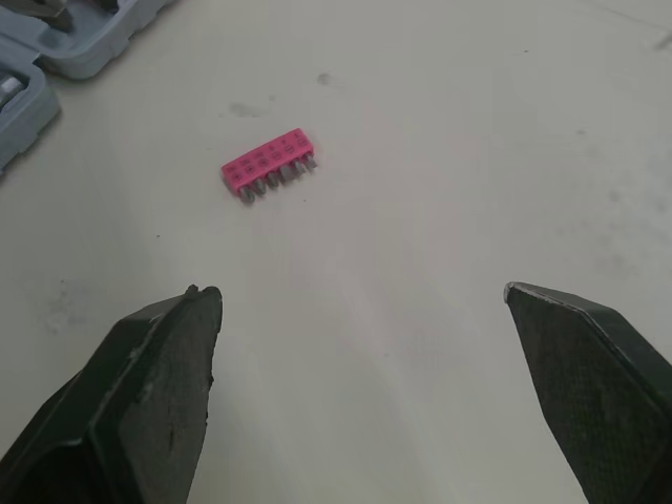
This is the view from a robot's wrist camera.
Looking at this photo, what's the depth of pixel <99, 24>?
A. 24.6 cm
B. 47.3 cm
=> A. 24.6 cm
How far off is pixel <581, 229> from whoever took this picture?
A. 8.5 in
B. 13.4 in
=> A. 8.5 in
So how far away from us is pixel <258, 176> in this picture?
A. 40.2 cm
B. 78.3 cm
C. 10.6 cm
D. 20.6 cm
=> D. 20.6 cm
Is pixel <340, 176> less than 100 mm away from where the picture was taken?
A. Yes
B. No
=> B. No
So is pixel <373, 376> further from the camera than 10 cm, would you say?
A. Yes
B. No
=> A. Yes
